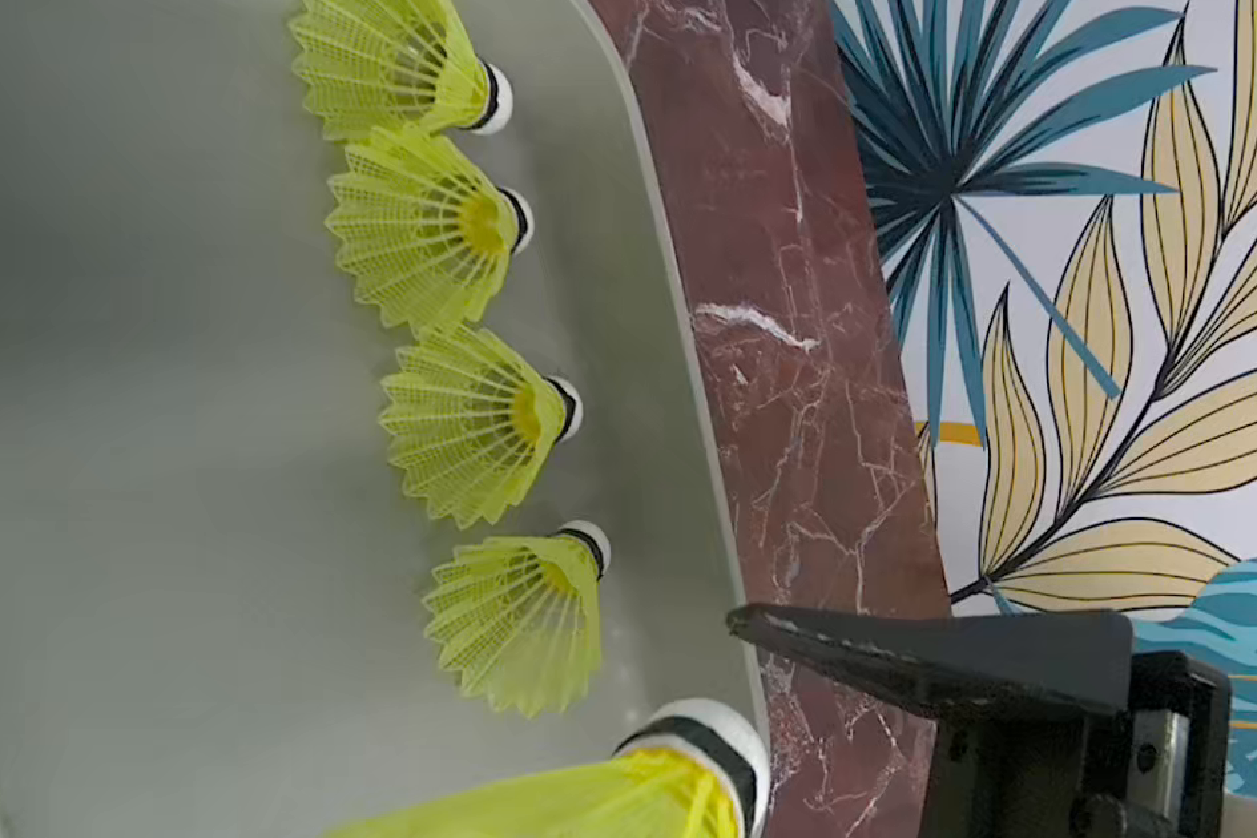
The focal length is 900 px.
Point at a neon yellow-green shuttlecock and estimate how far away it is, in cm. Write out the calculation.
Pixel: (514, 591)
Endpoints: (432, 641), (597, 611)
Size in the image = sqrt((597 - 432)^2 + (641 - 611)^2) = 168 px
Physical size ≈ 6.0 cm
Depth = focal length * physical size / size in the image = 900 * 6.0 / 168 = 32.1 cm
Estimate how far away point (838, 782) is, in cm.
53.5
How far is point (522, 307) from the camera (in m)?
0.38
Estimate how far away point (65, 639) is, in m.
0.23
